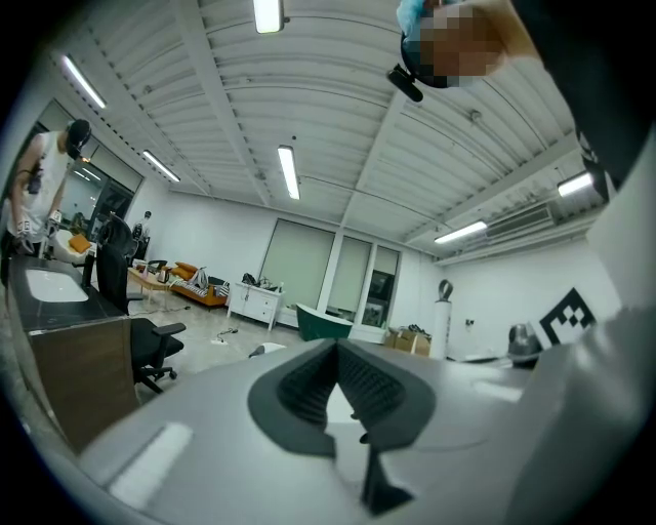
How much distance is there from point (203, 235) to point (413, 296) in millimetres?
5642

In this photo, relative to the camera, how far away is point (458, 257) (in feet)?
9.881

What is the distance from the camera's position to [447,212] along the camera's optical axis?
2.239 metres

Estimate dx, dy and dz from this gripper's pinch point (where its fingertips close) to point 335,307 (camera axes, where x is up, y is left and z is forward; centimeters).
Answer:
(-101.6, -10.3, 341.3)

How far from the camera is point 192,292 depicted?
2.460 metres

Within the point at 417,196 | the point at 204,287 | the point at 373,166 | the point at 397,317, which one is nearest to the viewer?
the point at 373,166

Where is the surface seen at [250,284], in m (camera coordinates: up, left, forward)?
(-0.455, 1.591, 2.829)

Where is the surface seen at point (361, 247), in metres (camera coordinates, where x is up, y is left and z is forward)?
(0.354, -0.764, 3.813)

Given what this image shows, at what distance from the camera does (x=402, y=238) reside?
11.898ft

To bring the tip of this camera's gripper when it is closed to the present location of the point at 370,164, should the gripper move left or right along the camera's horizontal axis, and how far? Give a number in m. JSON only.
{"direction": "right", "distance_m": 0.475}

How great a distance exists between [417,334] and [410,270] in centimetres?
179.8

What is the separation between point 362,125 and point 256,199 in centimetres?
296.2

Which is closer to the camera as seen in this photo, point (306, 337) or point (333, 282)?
point (306, 337)

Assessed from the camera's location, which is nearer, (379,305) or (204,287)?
(204,287)

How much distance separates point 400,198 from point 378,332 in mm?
2950

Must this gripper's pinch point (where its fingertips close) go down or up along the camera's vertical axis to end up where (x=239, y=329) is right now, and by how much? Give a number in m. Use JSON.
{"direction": "down", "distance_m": 1.111}

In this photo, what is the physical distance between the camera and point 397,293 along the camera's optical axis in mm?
3573

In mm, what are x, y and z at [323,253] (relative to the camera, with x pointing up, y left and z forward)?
(190, 182, 3688)

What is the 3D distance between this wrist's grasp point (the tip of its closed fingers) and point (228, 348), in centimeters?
226.5

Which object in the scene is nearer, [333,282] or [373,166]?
[373,166]

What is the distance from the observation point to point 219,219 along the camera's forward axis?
11.185 ft

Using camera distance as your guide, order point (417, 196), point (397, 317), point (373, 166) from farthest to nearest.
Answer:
1. point (397, 317)
2. point (417, 196)
3. point (373, 166)

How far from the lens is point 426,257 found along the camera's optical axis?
383.7 centimetres

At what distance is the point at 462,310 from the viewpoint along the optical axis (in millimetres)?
2883

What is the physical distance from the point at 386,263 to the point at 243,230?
3711mm

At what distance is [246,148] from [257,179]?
0.734 metres

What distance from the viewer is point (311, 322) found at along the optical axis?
263.7cm
